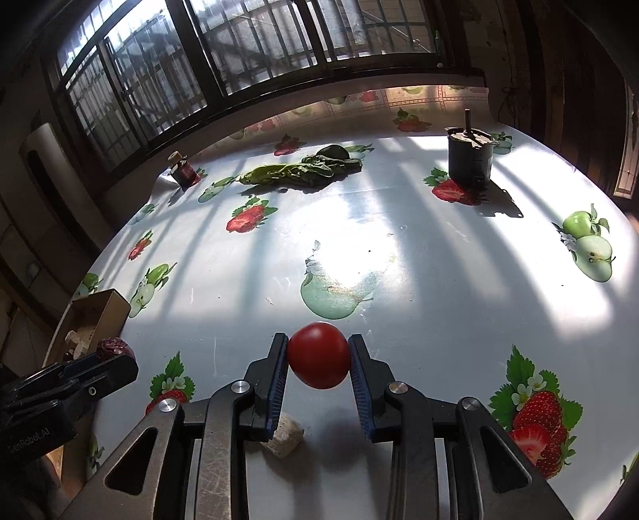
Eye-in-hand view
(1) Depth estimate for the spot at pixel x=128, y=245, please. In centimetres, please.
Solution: around 42.4 cm
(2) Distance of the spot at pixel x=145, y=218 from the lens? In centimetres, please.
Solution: around 49.1 cm
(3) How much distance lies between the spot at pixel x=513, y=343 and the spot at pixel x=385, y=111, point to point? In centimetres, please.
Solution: around 48.9 cm
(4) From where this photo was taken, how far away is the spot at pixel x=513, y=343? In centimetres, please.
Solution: around 11.9 cm
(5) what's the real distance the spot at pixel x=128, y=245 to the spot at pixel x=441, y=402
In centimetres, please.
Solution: around 58.9 cm
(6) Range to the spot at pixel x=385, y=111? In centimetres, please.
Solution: around 41.4 cm
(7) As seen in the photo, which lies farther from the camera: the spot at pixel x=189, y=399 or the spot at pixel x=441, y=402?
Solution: the spot at pixel x=189, y=399
